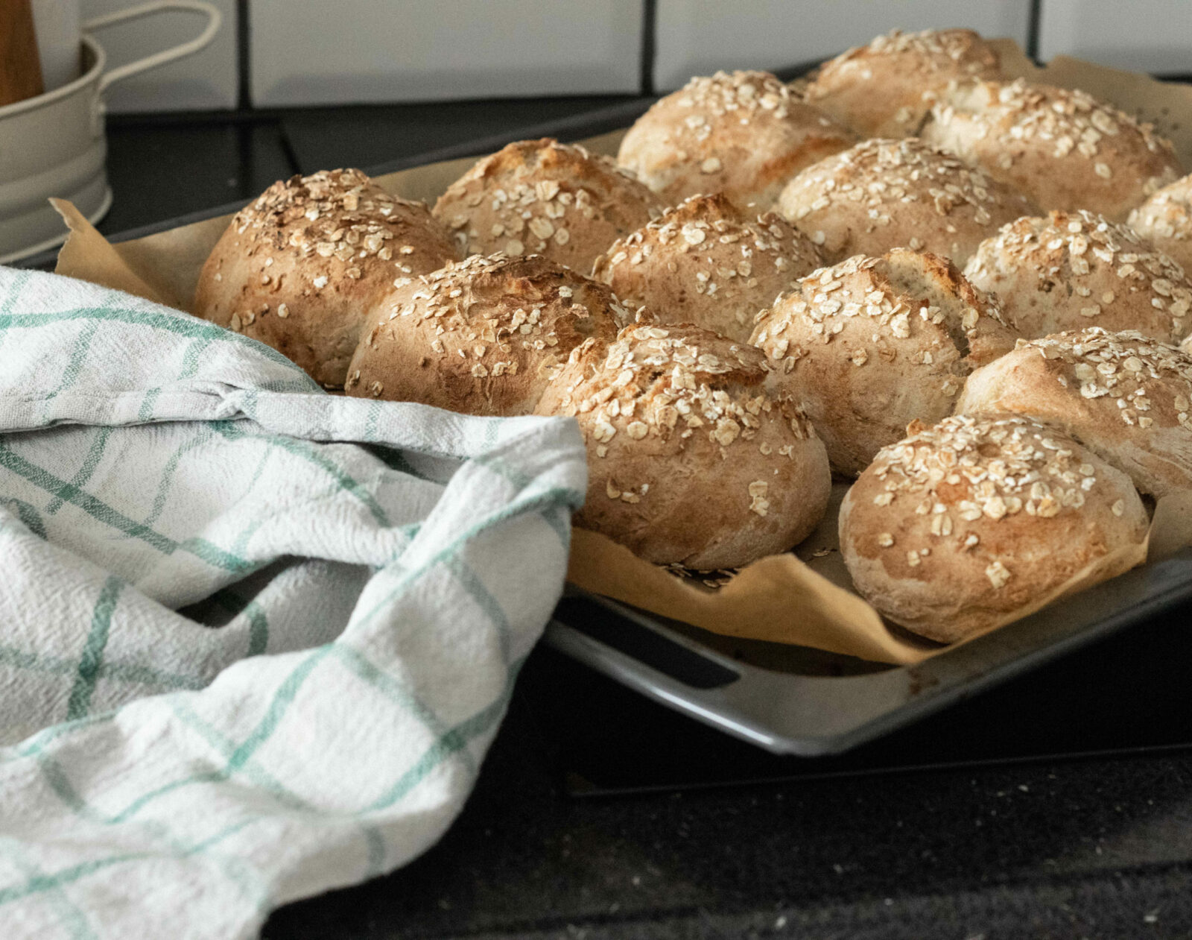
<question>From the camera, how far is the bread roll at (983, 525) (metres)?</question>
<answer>0.571</answer>
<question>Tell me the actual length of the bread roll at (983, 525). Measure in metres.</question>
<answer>0.086</answer>
